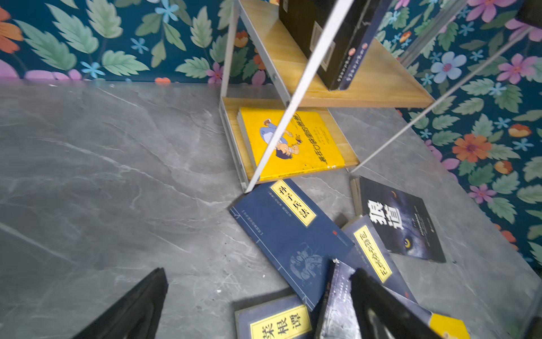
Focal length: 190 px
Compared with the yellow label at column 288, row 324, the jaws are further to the left in the image.
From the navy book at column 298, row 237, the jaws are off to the left as seen in the photo.
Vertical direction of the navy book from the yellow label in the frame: up
